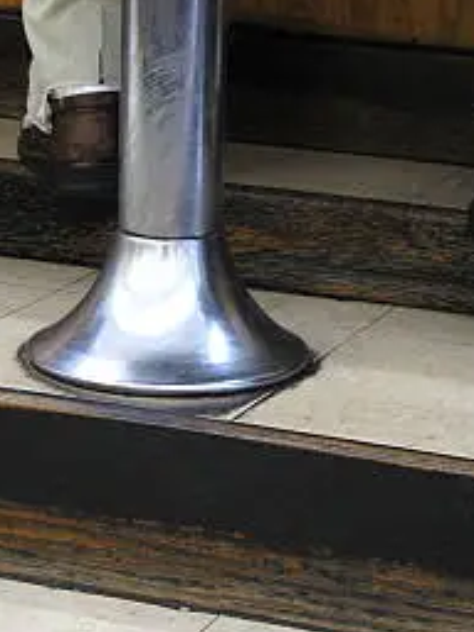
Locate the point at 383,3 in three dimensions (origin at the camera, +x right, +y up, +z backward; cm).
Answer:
(19, 40, -319)

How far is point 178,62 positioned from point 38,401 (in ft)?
1.23

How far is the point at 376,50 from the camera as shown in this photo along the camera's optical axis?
3.18 m

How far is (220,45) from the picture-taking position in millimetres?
2628

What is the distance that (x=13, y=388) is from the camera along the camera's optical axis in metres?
2.63

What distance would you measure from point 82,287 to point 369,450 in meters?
0.68

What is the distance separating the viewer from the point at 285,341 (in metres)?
2.72

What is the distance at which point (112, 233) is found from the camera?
301 cm

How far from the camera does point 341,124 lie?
10.5 ft

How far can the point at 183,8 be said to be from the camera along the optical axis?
258 centimetres

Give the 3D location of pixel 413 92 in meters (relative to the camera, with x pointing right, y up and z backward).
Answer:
(0.22, 0.28, -3.17)

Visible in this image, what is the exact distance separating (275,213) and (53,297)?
0.92 ft

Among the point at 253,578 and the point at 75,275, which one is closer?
the point at 253,578

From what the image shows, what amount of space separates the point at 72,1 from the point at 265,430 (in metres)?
0.69

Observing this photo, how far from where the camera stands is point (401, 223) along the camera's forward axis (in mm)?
2900

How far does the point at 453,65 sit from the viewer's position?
10.3ft

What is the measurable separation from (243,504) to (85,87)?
0.66m

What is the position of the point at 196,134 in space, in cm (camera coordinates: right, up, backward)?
(-4, 19, -262)

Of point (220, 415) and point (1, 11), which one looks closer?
point (220, 415)

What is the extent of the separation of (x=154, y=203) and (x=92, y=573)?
0.39m
